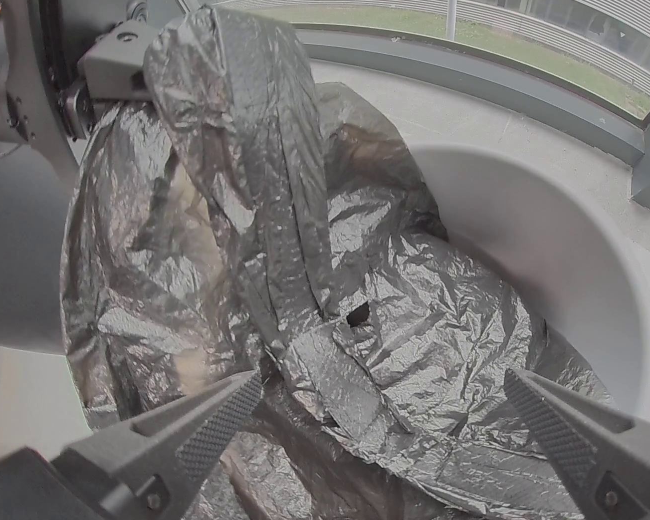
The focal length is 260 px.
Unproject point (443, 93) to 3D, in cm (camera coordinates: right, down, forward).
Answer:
(22.0, -32.7, 41.4)

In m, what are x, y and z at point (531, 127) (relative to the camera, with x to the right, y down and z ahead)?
(0.362, -0.240, 0.337)

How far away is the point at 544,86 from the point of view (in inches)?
11.92

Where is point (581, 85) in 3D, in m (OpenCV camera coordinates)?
(0.455, -0.325, 0.266)

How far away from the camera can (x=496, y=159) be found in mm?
112

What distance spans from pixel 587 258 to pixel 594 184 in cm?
37.2

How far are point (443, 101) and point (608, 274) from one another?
1.503 ft

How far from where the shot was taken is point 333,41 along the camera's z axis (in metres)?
0.496

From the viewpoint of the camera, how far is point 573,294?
4.28 inches

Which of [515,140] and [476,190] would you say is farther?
[515,140]

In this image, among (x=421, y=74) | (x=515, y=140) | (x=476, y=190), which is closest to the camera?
(x=476, y=190)

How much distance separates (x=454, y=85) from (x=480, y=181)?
42.9cm

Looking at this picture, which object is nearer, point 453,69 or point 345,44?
point 453,69

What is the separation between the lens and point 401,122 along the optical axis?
425 mm

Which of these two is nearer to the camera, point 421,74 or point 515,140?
point 515,140

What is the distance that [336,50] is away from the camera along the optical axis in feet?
1.620

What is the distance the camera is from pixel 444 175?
135 millimetres

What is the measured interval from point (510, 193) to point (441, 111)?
38.7cm

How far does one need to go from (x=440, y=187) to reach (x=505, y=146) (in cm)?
34.1

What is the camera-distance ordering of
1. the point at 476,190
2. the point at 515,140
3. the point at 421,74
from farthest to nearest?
1. the point at 421,74
2. the point at 515,140
3. the point at 476,190

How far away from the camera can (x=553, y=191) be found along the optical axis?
99 mm

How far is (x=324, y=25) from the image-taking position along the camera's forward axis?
520 mm

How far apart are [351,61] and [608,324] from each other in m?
0.650
